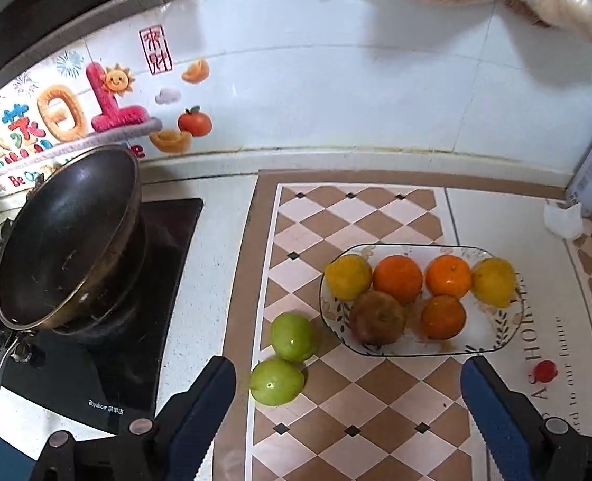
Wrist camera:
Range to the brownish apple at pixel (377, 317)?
0.333 m.
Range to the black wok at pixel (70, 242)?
0.459 m.
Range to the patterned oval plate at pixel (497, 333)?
0.346 m.
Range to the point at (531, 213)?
0.471 m.
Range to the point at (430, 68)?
0.392 m.
